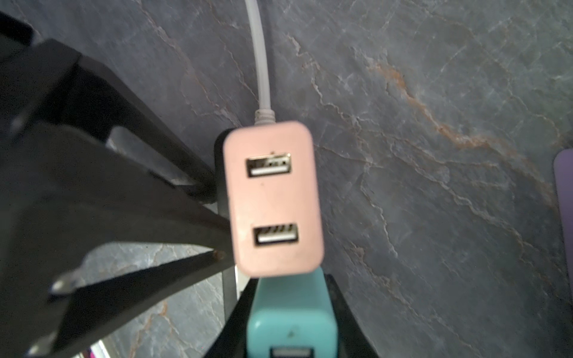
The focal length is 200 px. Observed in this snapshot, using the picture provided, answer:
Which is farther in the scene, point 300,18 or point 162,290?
point 300,18

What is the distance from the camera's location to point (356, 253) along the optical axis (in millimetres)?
130

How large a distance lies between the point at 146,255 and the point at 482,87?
0.242 meters

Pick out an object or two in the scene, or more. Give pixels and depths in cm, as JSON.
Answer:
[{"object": "pink plug", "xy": [272, 198], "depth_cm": 5.6}, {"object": "teal plug", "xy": [291, 322], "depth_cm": 5.6}]

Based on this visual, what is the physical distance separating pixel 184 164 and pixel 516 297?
21.3 cm

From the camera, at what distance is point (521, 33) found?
0.417 ft

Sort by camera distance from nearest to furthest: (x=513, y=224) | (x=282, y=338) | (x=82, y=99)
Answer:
(x=282, y=338) → (x=82, y=99) → (x=513, y=224)

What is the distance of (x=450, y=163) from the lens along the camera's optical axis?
0.128 m

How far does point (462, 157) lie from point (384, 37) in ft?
0.287

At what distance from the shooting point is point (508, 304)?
0.125 m

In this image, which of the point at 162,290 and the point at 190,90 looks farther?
the point at 190,90

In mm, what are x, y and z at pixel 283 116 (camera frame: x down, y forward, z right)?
(-35, 133, -4)

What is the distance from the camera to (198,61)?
0.136 meters

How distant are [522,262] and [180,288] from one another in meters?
0.194

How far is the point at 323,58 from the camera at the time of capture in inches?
5.22

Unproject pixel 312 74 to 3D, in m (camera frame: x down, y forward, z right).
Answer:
(-0.060, 0.133, 0.015)

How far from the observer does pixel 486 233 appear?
126 mm

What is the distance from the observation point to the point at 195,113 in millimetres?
136
